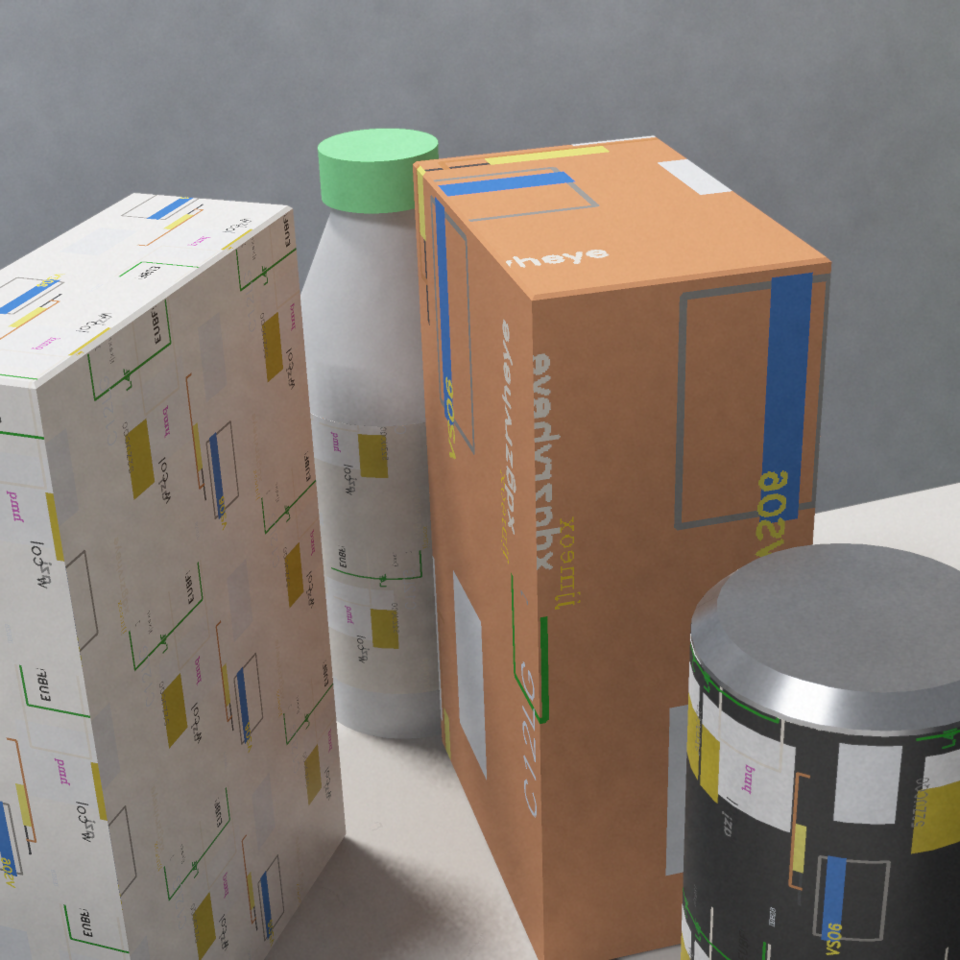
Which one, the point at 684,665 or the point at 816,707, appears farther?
the point at 684,665

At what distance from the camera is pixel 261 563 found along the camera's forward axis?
0.361 m

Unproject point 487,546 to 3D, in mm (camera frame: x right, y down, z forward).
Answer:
(2, 15, 374)

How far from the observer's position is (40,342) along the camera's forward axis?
0.288 m

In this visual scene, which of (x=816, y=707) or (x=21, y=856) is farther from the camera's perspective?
(x=21, y=856)

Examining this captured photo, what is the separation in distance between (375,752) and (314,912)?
0.065m

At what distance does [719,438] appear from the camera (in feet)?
1.090

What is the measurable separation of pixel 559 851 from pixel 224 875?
73mm

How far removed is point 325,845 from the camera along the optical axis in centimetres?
41.7

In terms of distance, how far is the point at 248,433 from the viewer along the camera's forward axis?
0.347 m

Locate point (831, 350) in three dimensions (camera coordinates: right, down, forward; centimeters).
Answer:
(20.7, -7.6, 98.3)

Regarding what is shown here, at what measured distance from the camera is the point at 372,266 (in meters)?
0.414

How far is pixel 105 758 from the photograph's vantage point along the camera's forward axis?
12.13 inches

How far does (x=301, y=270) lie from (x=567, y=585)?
53.5 centimetres

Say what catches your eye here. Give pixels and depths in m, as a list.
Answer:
- box [600, 496]: 0.331 m

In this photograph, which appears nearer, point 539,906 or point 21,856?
point 21,856

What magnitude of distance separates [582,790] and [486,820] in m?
0.065

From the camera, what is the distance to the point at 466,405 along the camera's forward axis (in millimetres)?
373
